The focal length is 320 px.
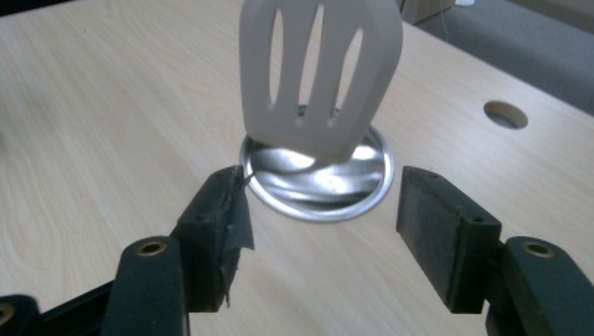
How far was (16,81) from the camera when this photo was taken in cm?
35.2

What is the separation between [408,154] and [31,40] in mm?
485

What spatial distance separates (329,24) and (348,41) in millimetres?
11

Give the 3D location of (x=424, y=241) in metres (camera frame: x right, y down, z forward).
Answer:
(0.035, 0.020, 0.087)

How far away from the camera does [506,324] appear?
6.4cm

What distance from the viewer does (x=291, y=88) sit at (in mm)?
159

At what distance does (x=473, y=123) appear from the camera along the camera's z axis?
357mm

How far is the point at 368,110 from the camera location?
0.518 feet

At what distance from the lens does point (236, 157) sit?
12.00 inches

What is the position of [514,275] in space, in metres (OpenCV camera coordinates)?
(0.042, 0.021, 0.062)

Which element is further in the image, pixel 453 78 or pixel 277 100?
pixel 453 78

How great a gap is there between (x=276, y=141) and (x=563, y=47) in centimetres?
235.4

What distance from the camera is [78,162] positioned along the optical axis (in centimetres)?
28.9

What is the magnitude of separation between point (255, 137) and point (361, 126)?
57 millimetres

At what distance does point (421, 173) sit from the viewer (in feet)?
0.307

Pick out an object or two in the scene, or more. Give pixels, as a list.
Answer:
- spatula blade [320,68]

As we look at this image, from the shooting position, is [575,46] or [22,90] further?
[575,46]

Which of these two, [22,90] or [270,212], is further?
[22,90]
